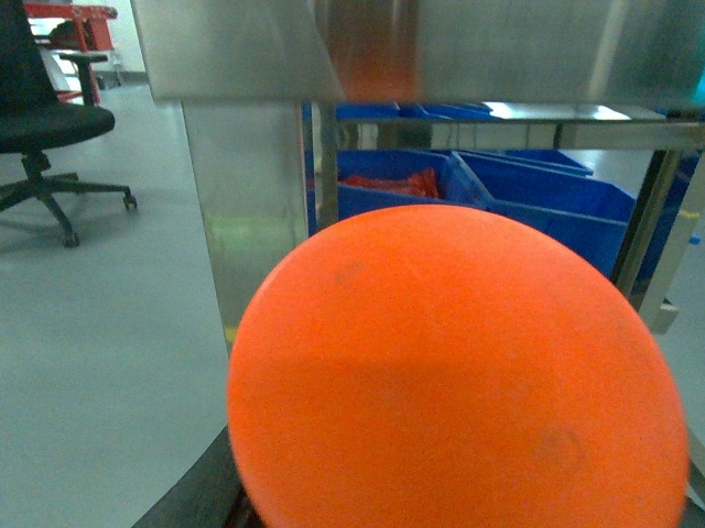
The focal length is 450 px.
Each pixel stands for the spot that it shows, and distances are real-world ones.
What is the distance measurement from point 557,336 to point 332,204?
0.748m

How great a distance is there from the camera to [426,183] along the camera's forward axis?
1098mm

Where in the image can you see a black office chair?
[50, 114]

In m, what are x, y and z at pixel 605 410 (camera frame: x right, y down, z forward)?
(0.034, 0.019, 0.062)

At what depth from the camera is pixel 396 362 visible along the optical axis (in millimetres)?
65

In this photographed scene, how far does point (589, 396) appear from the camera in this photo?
2.45 inches

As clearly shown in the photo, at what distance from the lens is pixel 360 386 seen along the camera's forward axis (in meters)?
0.064

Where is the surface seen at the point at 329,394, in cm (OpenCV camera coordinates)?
(-0.4, 1.8, 6.4)

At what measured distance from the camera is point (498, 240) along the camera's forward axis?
76mm

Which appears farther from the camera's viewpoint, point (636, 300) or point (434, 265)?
point (636, 300)

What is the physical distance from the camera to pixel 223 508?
65mm

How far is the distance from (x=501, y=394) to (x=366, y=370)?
0.064 feet

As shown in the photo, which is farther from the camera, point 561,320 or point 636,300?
point 636,300

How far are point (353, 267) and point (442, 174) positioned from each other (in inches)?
43.39

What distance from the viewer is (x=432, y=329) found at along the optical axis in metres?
0.066

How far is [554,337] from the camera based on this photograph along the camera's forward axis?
2.60 inches
